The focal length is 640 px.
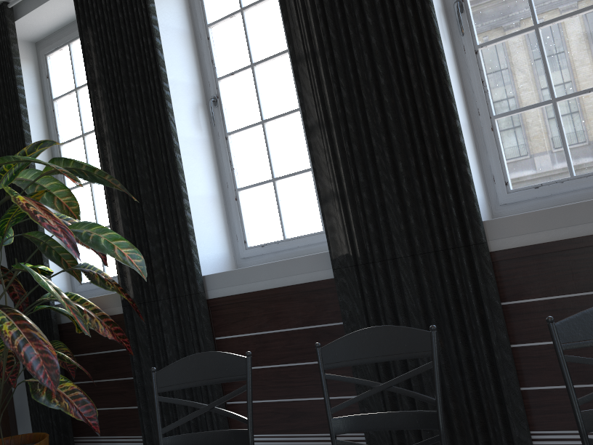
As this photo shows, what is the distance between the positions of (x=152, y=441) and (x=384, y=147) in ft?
7.13

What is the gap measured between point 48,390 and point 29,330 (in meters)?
0.45

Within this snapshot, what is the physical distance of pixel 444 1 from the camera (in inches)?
123

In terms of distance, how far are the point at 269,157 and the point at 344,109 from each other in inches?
32.3

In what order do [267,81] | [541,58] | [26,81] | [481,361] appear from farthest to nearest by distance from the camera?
1. [26,81]
2. [267,81]
3. [541,58]
4. [481,361]

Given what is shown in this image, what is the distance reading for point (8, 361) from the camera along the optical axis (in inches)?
160

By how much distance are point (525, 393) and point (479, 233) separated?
67cm

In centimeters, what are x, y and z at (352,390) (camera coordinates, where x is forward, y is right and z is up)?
(309, 26, -79)

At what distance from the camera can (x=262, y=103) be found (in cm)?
373

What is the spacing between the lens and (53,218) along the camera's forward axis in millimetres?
2902

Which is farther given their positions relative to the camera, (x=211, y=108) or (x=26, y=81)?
(x=26, y=81)

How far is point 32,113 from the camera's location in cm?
467

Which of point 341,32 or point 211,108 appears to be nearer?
point 341,32

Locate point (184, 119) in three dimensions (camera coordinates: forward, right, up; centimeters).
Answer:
(372, -66, 60)

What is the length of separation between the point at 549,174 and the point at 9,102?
3456mm

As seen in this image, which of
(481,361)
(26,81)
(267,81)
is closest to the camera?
(481,361)

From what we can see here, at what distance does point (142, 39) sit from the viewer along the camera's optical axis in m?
3.63

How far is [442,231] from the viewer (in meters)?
2.78

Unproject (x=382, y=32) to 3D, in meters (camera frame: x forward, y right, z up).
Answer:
(2.85, 0.38, 0.85)

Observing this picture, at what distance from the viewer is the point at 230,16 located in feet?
12.5

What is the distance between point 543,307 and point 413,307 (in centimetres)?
52

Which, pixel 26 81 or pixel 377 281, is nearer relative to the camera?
pixel 377 281

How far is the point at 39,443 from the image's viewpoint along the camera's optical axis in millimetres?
3336
